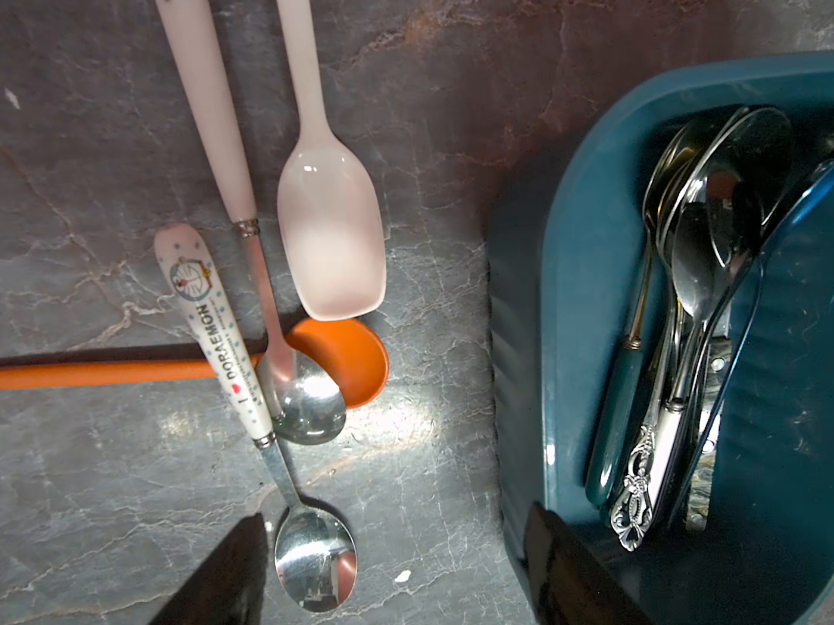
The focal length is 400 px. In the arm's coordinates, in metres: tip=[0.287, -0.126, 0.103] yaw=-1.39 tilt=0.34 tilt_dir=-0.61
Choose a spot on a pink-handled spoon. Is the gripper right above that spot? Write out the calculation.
Pink-handled spoon: at (312, 406)
Where the gripper would land: (353, 391)
Error right in the picture ≈ -0.017 m
Error up in the picture ≈ -0.005 m
Picture right, in the arm's axes = (cos(yaw), sin(yaw)) = (cos(-1.39), sin(-1.39)) = (0.180, -0.984)
Picture up, in the arm's axes = (-sin(yaw), cos(yaw)) = (0.984, 0.180)
Move = error right × picture right + error up × picture up = -0.017 × (0.180, -0.984) + (-0.005) × (0.984, 0.180) = (-0.008, 0.016) m
New position = tip + move = (0.287, -0.126) + (-0.008, 0.016) = (0.279, -0.110) m
Length of the move = √((-0.008)² + 0.016²) = 0.018 m
Lined up (within 0.02 m)? 0.018 < 0.02, so yes
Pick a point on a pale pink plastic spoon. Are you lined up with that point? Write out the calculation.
Pale pink plastic spoon: at (331, 244)
Where the gripper would land: (353, 391)
Error right in the picture ≈ -0.008 m
Error up in the picture ≈ 0.057 m
Picture right, in the arm's axes = (cos(yaw), sin(yaw)) = (cos(-1.39), sin(-1.39)) = (0.180, -0.984)
Picture up, in the arm's axes = (-sin(yaw), cos(yaw)) = (0.984, 0.180)
Move = error right × picture right + error up × picture up = -0.008 × (0.180, -0.984) + 0.057 × (0.984, 0.180) = (0.055, 0.018) m
New position = tip + move = (0.287, -0.126) + (0.055, 0.018) = (0.342, -0.108) m
Length of the move = √(0.055² + 0.018²) = 0.058 m
Lined up (within 0.02 m)? 0.058 ≥ 0.02, so no
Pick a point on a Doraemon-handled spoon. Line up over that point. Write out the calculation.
Doraemon-handled spoon: at (219, 329)
Where the gripper would land: (353, 391)
Error right in the picture ≈ -0.048 m
Error up in the picture ≈ 0.031 m
Picture right, in the arm's axes = (cos(yaw), sin(yaw)) = (cos(-1.39), sin(-1.39)) = (0.180, -0.984)
Picture up, in the arm's axes = (-sin(yaw), cos(yaw)) = (0.984, 0.180)
Move = error right × picture right + error up × picture up = -0.048 × (0.180, -0.984) + 0.031 × (0.984, 0.180) = (0.022, 0.053) m
New position = tip + move = (0.287, -0.126) + (0.022, 0.053) = (0.309, -0.073) m
Length of the move = √(0.022² + 0.053²) = 0.057 m
Already lined up (within 0.02 m)? 0.057 ≥ 0.02, so no
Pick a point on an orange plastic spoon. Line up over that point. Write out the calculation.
Orange plastic spoon: at (78, 371)
Where the gripper would land: (353, 391)
Error right in the picture ≈ -0.101 m
Error up in the picture ≈ 0.015 m
Picture right, in the arm's axes = (cos(yaw), sin(yaw)) = (cos(-1.39), sin(-1.39)) = (0.180, -0.984)
Picture up, in the arm's axes = (-sin(yaw), cos(yaw)) = (0.984, 0.180)
Move = error right × picture right + error up × picture up = -0.101 × (0.180, -0.984) + 0.015 × (0.984, 0.180) = (-0.003, 0.102) m
New position = tip + move = (0.287, -0.126) + (-0.003, 0.102) = (0.284, -0.024) m
Length of the move = √((-0.003)² + 0.102²) = 0.102 m
Already lined up (within 0.02 m)? 0.102 ≥ 0.02, so no
